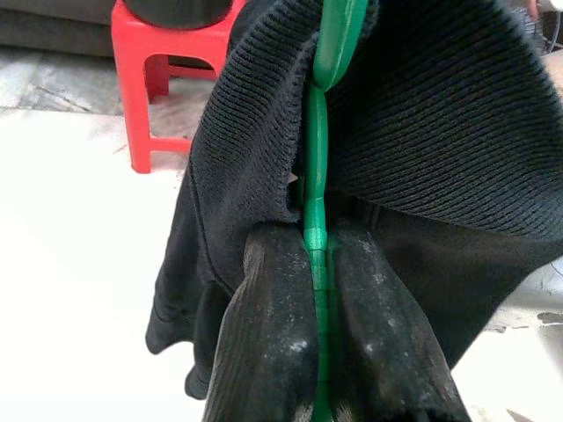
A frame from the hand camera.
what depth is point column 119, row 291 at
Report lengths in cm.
78.9 centimetres.
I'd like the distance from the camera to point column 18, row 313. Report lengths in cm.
73.7 centimetres.
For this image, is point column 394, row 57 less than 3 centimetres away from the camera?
No.
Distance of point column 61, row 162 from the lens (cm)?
90.6 centimetres.
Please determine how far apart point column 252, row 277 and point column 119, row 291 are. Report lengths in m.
0.824 metres.
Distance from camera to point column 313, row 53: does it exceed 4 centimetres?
Yes.
